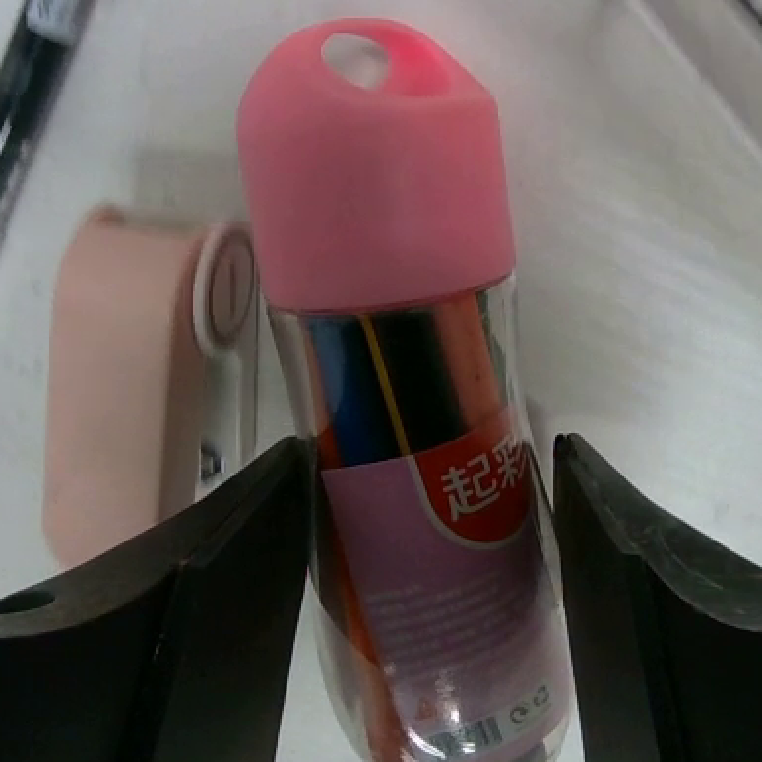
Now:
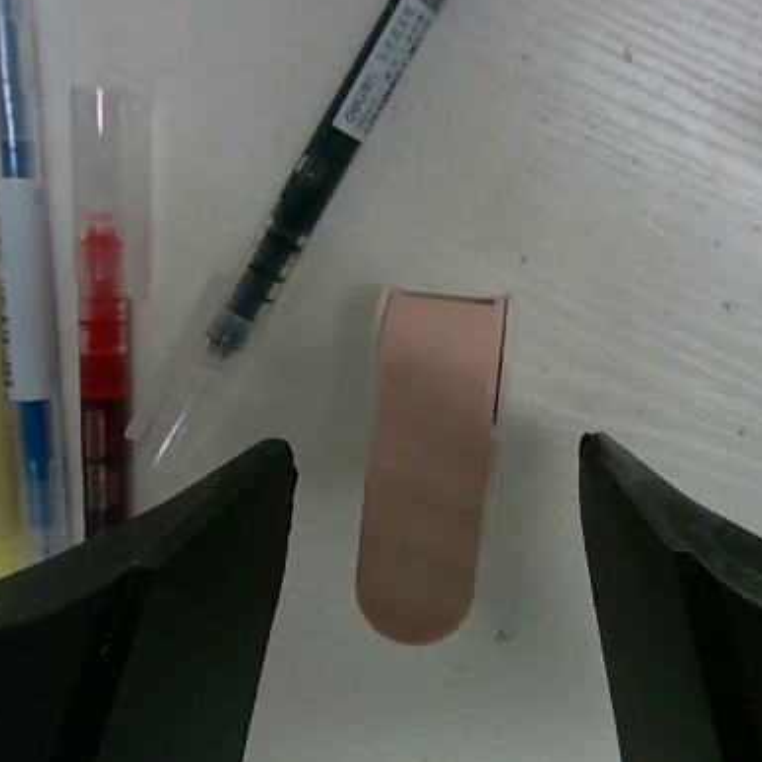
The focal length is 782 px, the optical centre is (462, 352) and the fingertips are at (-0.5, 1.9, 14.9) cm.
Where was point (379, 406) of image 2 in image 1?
[55, 345]
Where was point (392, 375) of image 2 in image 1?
[68, 312]
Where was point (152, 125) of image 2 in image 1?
out of view
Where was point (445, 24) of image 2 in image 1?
out of view
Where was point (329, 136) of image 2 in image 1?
[28, 37]
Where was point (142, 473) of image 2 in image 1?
out of view
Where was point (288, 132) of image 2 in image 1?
out of view
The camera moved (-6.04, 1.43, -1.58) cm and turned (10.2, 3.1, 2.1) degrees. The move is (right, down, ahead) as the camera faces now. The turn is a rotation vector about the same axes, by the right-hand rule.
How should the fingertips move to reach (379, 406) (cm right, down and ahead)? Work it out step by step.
In image 1: (55, 345)
Lens distortion: small
With the camera's turn undone = (55, 345) rotated by (-10.2, -3.1, -2.1) degrees = (-5, 504)
Shift in x = -5 − 379 = -384 px
Pixels from centre = -5 − 462 = -467 px
Depth = (focal length × move right − pixels from centre × move ahead) / shift = (782 × (-6.04) − (-467) × (-1.58)) / (-384) = (-4723.28 − 737.86) / (-384) = -5461.14 / (-384) = 14.2 cm
Right of the camera = (x − centre x) × depth / focal length = (379 − 462) × 14.2 / 782 = -1.5 cm
Down from the camera = (y − centre y) × depth / focal length = (406 − 352) × 14.2 / 782 = 1.0 cm
Offset = (right, down, depth) − fingertips = (-1.5, 1.0, 14.2) − (-0.5, 1.9, 14.9) = (-1.0, -0.9, -0.7) cm
Would the fingertips close on that exact spot? maybe
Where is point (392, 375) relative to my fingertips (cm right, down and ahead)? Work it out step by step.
In image 1: (68, 312)
Lens distortion: small
With the camera's turn undone = (68, 312) rotated by (-10.2, -3.1, -2.1) degrees = (11, 469)
Shift in x = 11 − 392 = -381 px
Pixels from centre = 11 − 462 = -451 px
Depth = (focal length × move right − pixels from centre × move ahead) / shift = (782 × (-6.04) − (-451) × (-1.58)) / (-381) = (-4723.28 − 712.58) / (-381) = -5435.86 / (-381) = 14.3 cm
Right of the camera = (x − centre x) × depth / focal length = (392 − 462) × 14.3 / 782 = -1.3 cm
Down from the camera = (y − centre y) × depth / focal length = (375 − 352) × 14.3 / 782 = 0.4 cm
Offset = (right, down, depth) − fingertips = (-1.3, 0.4, 14.3) − (-0.5, 1.9, 14.9) = (-0.8, -1.5, -0.6) cm
Would the fingertips close on that exact spot? maybe
